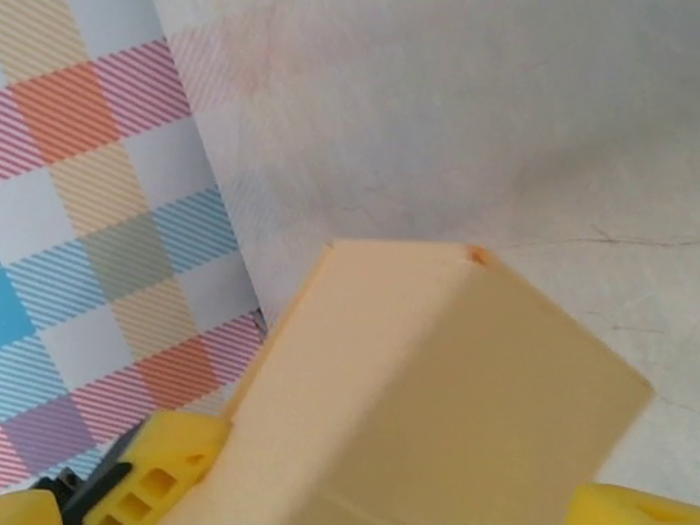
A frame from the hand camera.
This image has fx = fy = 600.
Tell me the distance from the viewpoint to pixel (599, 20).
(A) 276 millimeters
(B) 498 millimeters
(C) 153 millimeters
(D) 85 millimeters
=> (C) 153 millimeters
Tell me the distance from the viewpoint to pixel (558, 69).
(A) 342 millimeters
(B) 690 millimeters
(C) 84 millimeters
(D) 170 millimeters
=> (D) 170 millimeters
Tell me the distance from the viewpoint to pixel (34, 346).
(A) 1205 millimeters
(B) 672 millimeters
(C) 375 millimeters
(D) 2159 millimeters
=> (B) 672 millimeters
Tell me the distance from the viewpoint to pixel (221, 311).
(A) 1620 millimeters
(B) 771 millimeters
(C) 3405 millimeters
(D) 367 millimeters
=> (B) 771 millimeters
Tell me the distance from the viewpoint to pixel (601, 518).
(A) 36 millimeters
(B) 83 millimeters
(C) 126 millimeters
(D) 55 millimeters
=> (B) 83 millimeters
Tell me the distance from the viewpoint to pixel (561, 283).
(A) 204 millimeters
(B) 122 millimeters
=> (A) 204 millimeters
